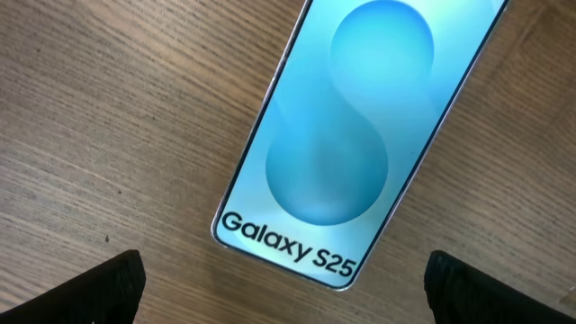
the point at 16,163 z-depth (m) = 0.129
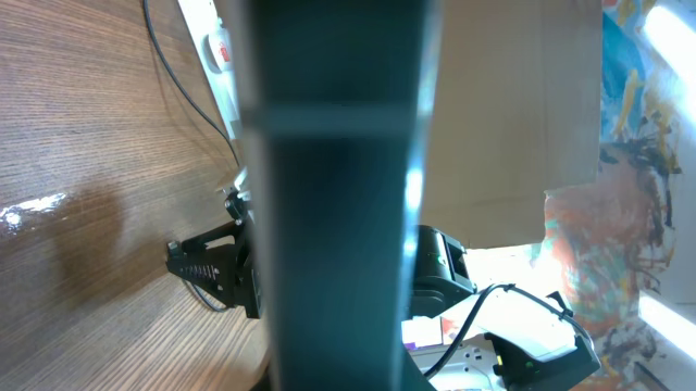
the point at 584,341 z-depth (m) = 0.394
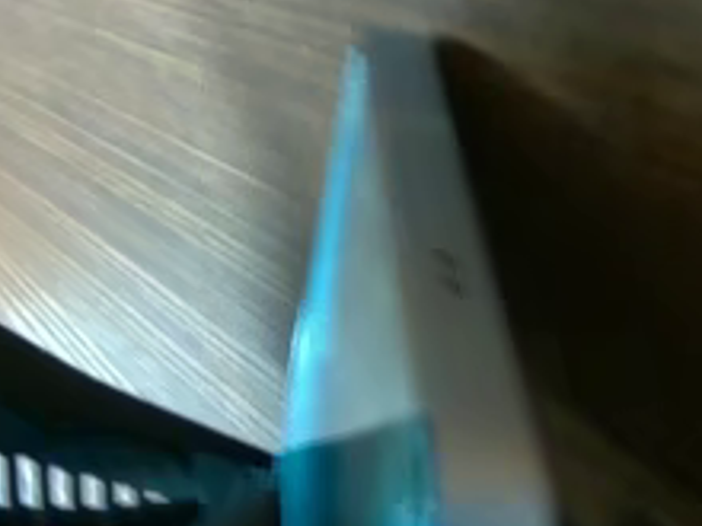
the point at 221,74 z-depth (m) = 0.154
